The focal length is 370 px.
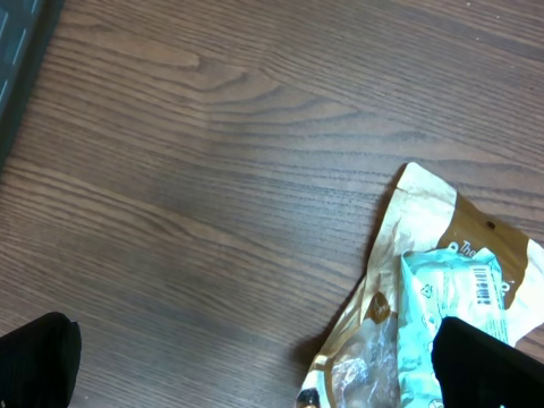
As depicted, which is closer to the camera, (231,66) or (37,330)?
(37,330)

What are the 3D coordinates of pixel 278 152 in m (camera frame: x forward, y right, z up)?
(0.291, 0.004, 0.041)

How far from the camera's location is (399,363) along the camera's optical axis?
0.259 metres

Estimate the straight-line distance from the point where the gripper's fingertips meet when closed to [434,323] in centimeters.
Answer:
18.4

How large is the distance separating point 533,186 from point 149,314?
0.319 m

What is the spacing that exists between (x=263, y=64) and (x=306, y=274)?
16.9 cm

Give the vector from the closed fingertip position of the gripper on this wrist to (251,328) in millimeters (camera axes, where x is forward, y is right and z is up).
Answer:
(193, -10, -63)

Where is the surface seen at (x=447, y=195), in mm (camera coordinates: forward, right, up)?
(283, 131, 6)

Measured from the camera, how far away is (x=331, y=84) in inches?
11.54

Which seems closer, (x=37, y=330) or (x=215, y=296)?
(x=37, y=330)

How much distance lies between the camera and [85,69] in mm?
285

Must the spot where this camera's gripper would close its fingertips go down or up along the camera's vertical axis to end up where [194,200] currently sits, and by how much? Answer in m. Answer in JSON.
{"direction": "up", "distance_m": 0.037}

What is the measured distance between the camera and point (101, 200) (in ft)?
0.932

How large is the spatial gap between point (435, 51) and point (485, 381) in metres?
0.282

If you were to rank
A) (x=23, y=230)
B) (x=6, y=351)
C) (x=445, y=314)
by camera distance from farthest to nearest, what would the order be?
(x=23, y=230), (x=445, y=314), (x=6, y=351)

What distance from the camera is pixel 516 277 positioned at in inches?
10.84

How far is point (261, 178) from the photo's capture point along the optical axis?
0.951 feet

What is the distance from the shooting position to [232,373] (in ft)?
0.943

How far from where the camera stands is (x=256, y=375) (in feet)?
0.945

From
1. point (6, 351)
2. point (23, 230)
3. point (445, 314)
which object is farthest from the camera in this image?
point (23, 230)

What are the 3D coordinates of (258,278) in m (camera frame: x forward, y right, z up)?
(0.289, -0.011, -0.058)

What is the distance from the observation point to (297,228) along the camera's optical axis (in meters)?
0.291

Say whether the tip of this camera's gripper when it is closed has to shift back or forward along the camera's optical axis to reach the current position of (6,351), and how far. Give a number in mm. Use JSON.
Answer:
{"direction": "back", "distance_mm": 26}

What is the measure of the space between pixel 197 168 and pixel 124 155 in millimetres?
60

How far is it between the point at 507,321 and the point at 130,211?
279 mm

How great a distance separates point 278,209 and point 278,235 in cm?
2.0

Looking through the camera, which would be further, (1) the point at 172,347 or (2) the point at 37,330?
(1) the point at 172,347
